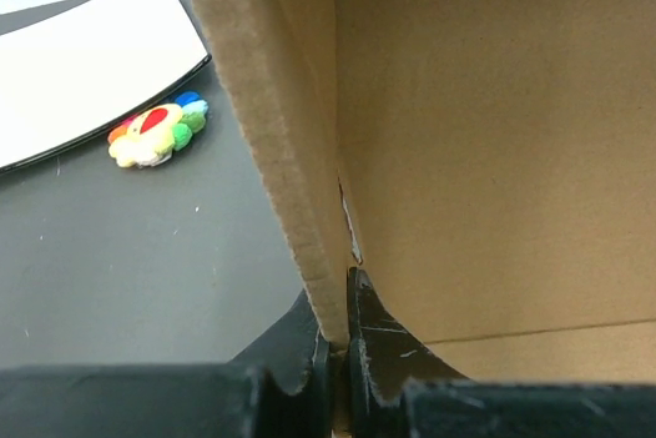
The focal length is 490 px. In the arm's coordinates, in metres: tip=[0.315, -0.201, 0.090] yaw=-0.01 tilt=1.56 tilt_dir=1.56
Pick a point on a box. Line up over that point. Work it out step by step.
Box: at (504, 86)
Spot straight below the gripper: (375, 376)
Offset right in the picture ≈ 0.054 m
Offset up in the picture ≈ 0.036 m
Picture right, in the arm's axes = (cos(yaw), sin(yaw)) = (cos(-0.01), sin(-0.01)) = (1.000, -0.010)
Picture up, in the arm's axes = (-sin(yaw), cos(yaw)) = (0.010, 1.000)
Move = offset right × picture right + offset up × picture up = 0.054 × (1.000, -0.010) + 0.036 × (0.010, 1.000) = (0.054, 0.035) m
Goal = tip + move = (0.315, -0.201) + (0.054, 0.035) = (0.369, -0.166) m
Distance to move = √(0.054² + 0.035²) = 0.064 m
Lined up to begin with (within 0.02 m)? 0.064 ≥ 0.02, so no
